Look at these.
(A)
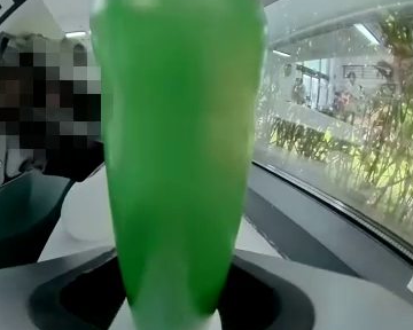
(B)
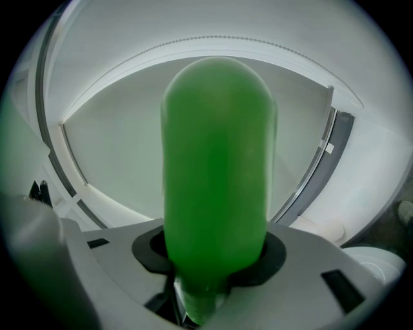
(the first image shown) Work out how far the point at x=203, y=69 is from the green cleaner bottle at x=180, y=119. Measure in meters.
I get 0.015 m.
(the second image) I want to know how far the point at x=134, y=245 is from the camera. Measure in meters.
The point at x=134, y=245 sits about 0.041 m away.
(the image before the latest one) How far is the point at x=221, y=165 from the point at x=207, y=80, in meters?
About 0.025 m, straight-line.
